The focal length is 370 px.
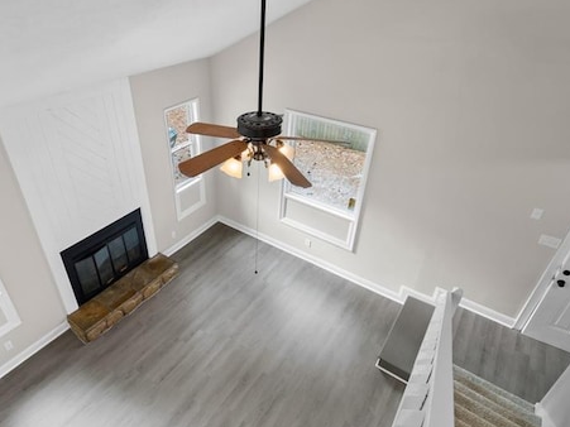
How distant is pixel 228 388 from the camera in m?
4.15

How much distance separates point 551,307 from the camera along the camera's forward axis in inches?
186

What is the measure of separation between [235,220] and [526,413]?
4.63 metres

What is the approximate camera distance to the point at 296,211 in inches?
231

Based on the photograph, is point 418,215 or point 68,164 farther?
point 418,215

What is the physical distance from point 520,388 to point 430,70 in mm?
3648

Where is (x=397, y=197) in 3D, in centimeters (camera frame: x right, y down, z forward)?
(141, -20, 490)

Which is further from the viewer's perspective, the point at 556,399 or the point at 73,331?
the point at 73,331

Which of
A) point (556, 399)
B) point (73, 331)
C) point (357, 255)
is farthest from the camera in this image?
point (357, 255)

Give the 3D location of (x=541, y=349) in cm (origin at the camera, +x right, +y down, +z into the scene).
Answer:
(311, 167, 492)

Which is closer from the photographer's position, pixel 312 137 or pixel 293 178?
pixel 293 178

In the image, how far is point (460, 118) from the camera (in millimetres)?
4153

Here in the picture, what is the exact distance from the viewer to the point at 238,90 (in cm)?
533

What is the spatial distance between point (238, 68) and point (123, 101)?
171 cm

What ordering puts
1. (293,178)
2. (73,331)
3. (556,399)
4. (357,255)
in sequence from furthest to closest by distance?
(357,255)
(73,331)
(556,399)
(293,178)

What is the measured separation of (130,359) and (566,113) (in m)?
5.30

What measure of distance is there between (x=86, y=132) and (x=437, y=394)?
4.14 metres

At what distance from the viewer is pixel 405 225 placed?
5.00 metres

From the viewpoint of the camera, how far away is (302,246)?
6045 mm

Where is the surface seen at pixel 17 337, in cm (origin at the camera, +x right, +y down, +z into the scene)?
(-317, 147, 398)

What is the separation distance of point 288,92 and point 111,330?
395cm

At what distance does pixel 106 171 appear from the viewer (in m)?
4.43

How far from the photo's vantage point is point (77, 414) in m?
3.70
